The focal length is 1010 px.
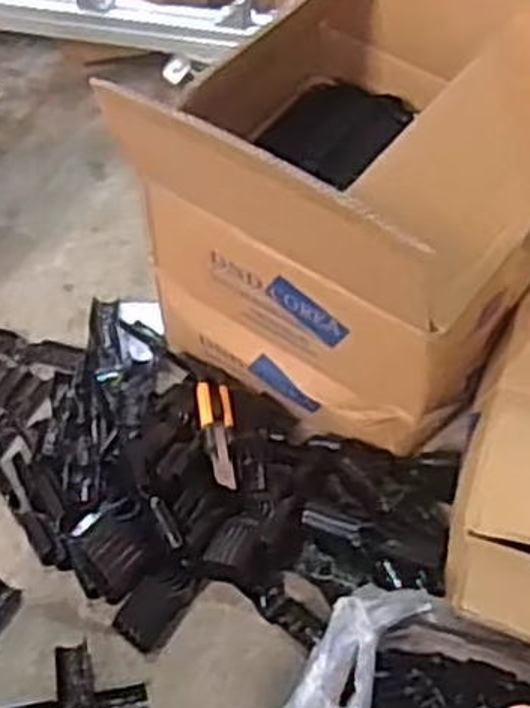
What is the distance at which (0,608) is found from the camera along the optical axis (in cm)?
90.9

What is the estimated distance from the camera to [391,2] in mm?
940

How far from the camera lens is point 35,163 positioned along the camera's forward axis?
4.329 ft

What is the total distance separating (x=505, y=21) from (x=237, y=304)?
33.3cm

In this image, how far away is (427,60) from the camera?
3.112 ft

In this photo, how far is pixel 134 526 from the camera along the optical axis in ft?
2.962

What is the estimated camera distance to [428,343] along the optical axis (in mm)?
799

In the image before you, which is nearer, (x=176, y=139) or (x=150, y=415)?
(x=176, y=139)

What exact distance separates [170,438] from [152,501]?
79 mm

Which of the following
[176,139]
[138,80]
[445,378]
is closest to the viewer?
[176,139]

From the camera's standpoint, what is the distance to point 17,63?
143.6 cm

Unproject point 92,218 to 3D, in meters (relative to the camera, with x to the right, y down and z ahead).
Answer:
(-0.210, -0.163, 1.226)

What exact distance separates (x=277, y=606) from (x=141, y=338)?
1.142 feet

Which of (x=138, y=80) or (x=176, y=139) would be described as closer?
(x=176, y=139)

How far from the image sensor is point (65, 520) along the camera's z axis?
0.936m

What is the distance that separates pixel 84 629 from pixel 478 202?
1.651ft

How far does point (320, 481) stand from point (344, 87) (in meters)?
0.387

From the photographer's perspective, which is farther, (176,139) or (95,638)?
(95,638)

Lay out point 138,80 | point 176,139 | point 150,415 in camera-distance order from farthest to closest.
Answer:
point 138,80 → point 150,415 → point 176,139

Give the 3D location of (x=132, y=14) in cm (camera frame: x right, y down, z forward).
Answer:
(-16.7, -42.6, 128.6)

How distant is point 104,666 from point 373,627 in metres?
0.260

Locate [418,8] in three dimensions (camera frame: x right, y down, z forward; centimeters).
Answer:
(13.7, -30.8, 91.8)

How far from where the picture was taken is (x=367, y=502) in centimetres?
94.9
